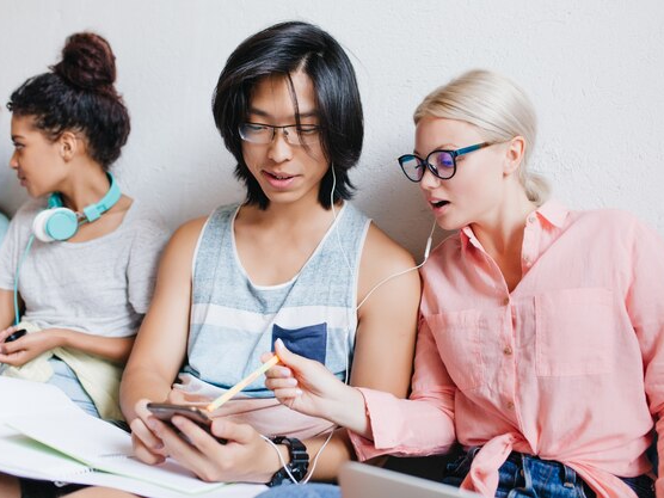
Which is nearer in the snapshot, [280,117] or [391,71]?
[280,117]

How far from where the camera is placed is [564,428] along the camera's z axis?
3.74 ft

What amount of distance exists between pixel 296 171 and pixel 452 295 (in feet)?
1.19

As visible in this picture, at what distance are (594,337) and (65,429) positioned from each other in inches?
34.9

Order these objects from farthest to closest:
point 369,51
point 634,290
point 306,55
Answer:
1. point 369,51
2. point 306,55
3. point 634,290

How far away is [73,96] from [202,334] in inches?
29.9

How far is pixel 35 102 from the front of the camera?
1790 millimetres

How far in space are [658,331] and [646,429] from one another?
0.51ft

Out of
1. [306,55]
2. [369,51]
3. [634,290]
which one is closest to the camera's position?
[634,290]

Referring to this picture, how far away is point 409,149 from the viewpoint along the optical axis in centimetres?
157

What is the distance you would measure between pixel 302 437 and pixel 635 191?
769 millimetres

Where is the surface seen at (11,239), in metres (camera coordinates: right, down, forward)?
(-0.83, -0.02, 1.87)

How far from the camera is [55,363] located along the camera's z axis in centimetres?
166

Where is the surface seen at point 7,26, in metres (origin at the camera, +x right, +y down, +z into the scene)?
(-0.97, -0.66, 2.17)

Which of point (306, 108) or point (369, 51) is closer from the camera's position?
point (306, 108)

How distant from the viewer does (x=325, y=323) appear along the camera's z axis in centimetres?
138

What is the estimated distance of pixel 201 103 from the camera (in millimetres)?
1859

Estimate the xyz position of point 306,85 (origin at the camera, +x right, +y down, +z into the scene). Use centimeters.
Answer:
(-5, -30, 133)

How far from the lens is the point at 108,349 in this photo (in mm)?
1656

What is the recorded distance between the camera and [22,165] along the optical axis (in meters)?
1.81

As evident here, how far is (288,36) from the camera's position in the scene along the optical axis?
134 cm

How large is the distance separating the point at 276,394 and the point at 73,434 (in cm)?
37
